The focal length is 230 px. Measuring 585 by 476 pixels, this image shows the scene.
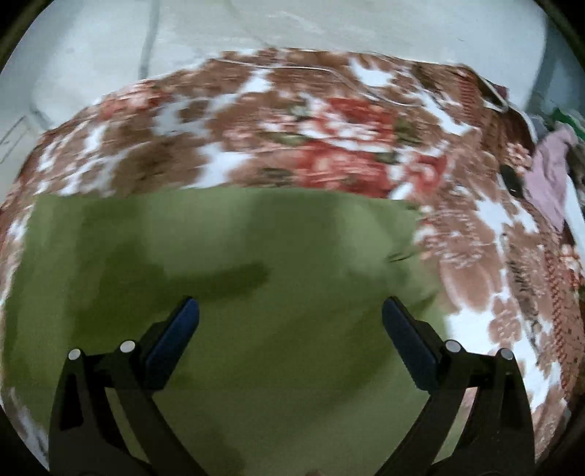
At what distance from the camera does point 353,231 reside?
21.3 cm

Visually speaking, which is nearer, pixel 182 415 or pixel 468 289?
pixel 182 415

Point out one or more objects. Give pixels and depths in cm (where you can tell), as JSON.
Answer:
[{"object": "green garment", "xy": [238, 256]}, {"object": "floral blanket", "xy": [311, 139], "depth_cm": 33.6}]

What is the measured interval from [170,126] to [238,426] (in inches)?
19.97

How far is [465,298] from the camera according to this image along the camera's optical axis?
20.1 centimetres

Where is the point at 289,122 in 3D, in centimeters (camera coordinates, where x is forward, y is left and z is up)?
(36.7, 0.5, 20.5)

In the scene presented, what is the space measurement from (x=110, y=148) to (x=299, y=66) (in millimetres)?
484

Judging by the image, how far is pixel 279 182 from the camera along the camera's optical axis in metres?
0.290

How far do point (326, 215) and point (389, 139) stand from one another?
240mm

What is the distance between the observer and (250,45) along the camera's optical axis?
0.431 meters

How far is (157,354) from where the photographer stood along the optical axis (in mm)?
65

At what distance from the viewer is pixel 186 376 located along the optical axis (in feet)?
0.500

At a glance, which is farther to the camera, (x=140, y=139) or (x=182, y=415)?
(x=140, y=139)

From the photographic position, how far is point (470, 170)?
0.315 meters

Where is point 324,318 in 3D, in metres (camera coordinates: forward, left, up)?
(0.184, -0.028, -0.070)

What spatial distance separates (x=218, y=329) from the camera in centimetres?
17.7

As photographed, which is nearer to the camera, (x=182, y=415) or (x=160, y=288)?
(x=182, y=415)

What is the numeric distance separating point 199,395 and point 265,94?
0.498 meters
